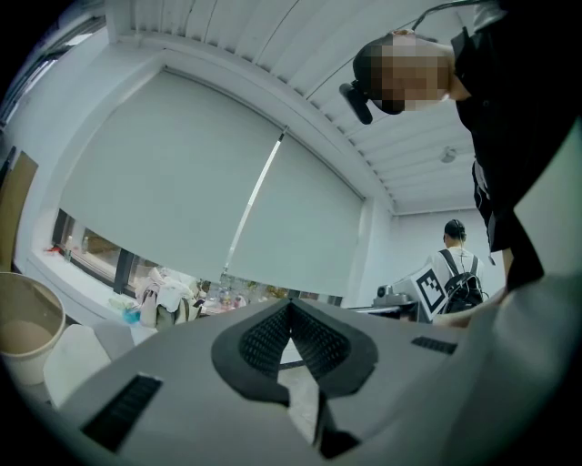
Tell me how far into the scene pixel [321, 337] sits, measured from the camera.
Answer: approximately 7.1 cm
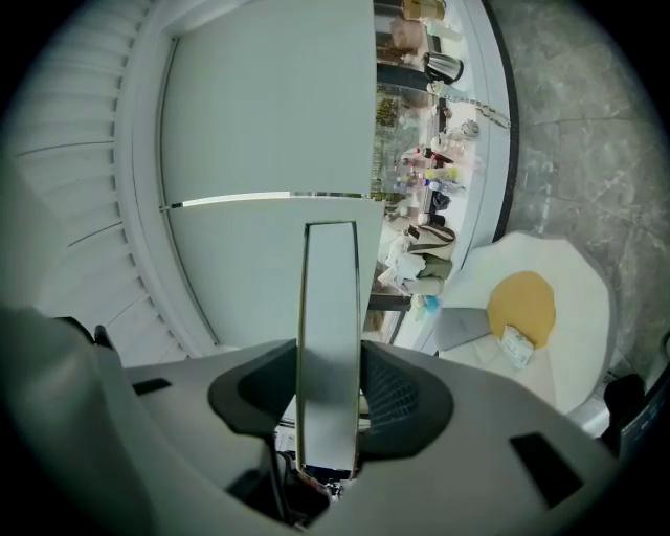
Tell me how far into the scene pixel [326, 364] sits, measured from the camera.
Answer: approximately 9.5 cm
